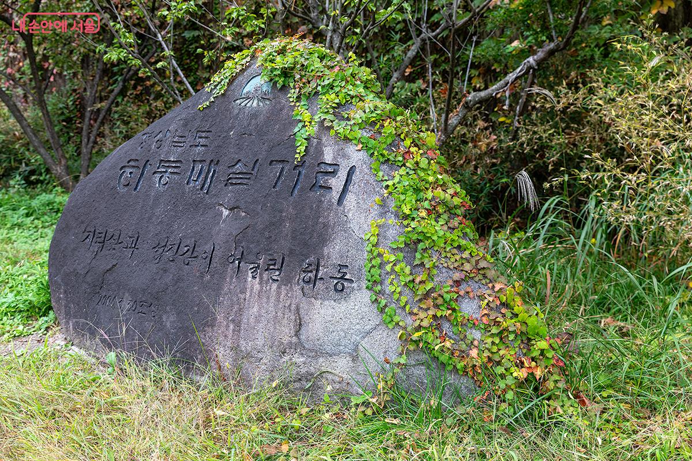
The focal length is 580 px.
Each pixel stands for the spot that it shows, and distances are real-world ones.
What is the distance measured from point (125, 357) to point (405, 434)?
5.11ft

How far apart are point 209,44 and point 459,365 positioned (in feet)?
16.7

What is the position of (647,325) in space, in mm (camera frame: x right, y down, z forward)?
(1694, 536, 3240)

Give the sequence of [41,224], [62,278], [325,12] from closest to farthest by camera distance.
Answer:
[62,278] → [325,12] → [41,224]

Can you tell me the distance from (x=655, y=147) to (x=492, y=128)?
2024 mm

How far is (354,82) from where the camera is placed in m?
2.86

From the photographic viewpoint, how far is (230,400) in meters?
2.71

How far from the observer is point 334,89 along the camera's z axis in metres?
2.86

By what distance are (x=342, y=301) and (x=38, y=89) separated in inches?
201

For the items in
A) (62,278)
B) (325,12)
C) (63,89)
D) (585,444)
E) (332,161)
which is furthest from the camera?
(63,89)

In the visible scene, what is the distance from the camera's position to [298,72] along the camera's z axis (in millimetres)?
2963

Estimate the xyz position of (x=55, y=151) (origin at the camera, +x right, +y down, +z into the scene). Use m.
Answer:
(-3.21, -0.87, 6.36)

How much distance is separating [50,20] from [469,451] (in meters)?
5.96

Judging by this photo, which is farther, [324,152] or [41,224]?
[41,224]

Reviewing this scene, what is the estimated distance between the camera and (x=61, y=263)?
3.41 meters

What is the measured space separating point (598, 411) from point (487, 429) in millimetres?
488

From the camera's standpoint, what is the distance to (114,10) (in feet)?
14.8

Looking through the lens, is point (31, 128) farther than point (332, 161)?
Yes

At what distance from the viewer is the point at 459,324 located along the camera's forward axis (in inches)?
98.8

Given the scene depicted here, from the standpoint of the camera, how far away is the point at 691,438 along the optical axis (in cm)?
237

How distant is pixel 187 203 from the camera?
3.09 metres

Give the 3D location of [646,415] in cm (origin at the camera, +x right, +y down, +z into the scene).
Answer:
(131, 81, 252)

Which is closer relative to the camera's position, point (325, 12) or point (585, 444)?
point (585, 444)
